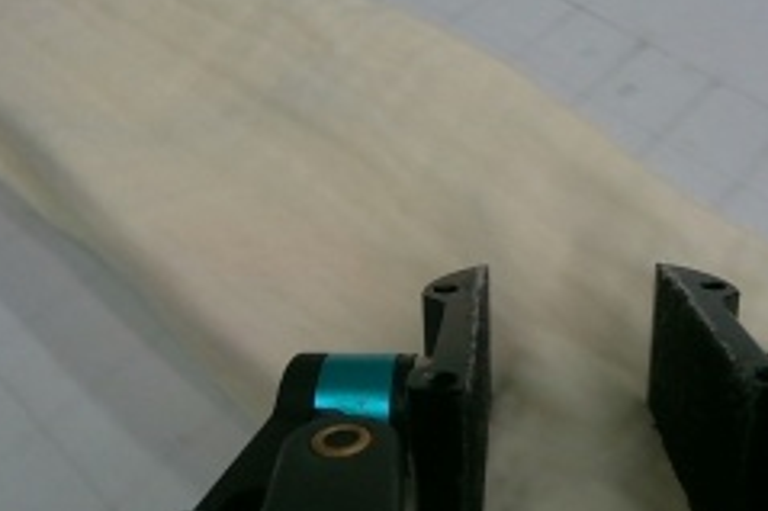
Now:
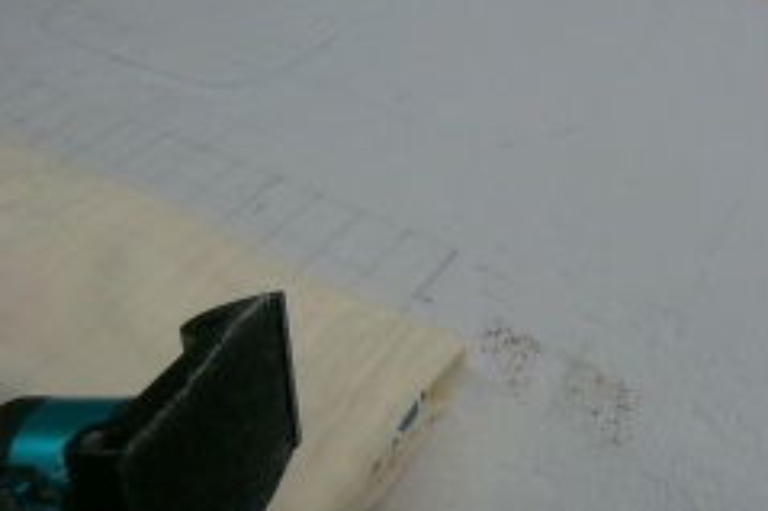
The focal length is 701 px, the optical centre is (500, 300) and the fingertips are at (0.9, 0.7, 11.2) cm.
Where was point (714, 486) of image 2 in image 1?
out of view
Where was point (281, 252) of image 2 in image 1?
[680, 173]
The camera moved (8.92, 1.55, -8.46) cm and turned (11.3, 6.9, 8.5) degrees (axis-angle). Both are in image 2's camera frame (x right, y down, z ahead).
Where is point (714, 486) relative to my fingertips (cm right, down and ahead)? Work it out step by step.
Same point in image 1: out of view, so can't triangulate
Depth ≈ 17.6 cm
Right of the camera = (x - centre x) * depth / focal length = (714 - 500) * 17.6 / 701 = 5.4 cm
Down from the camera = (y - centre y) * depth / focal length = (486 - 300) * 17.6 / 701 = 4.7 cm
Offset = (right, down, depth) - fingertips = (5.4, 4.7, 17.6) - (0.9, 0.7, 11.2) = (4.5, 4.0, 6.4) cm
Is that point where the fingertips would close? no
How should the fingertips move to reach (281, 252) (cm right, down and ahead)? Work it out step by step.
Same point in image 1: (680, 173)
Lens distortion: small
With the camera's turn undone = (680, 173) rotated by (-11.3, -6.9, -8.5) degrees = (580, 296)
Disparity in x = 580 - 281 = 299 px
Pixels from centre = 580 - 500 = 80 px
Depth = (focal length * move right - pixels from centre * move ahead) / disparity = (701 * 8.92 - 80 * (-8.46)) / 299 = (6252.92 - (-676.8)) / 299 = 6929.72 / 299 = 23.2 cm
Right of the camera = (x - centre x) * depth / focal length = (281 - 500) * 23.2 / 701 = -7.2 cm
Down from the camera = (y - centre y) * depth / focal length = (252 - 300) * 23.2 / 701 = -1.6 cm
Offset = (right, down, depth) - fingertips = (-7.2, -1.6, 23.2) - (0.9, 0.7, 11.2) = (-8.1, -2.3, 12.0) cm
Is that point where the fingertips would close? no
